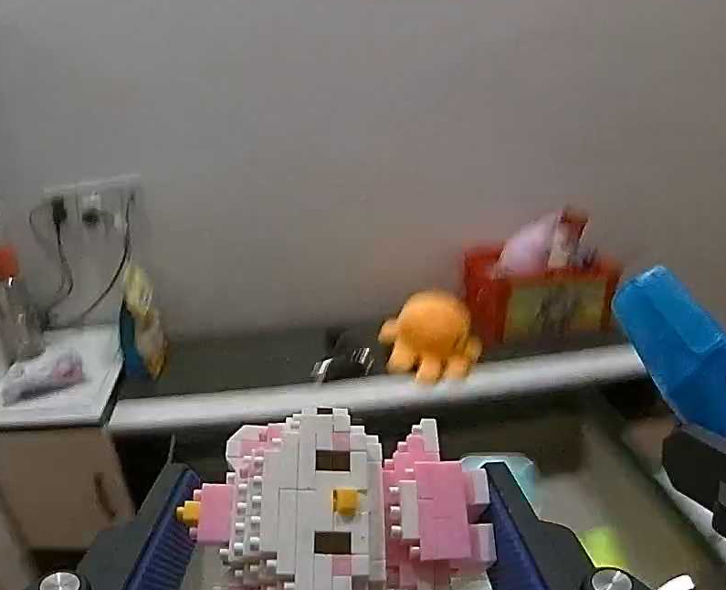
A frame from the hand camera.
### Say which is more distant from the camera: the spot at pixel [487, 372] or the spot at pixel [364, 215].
The spot at pixel [364, 215].

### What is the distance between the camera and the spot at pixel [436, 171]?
1253 millimeters.

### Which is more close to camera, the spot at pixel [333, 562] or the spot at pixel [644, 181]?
The spot at pixel [333, 562].

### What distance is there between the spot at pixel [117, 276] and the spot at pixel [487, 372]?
831 millimeters.

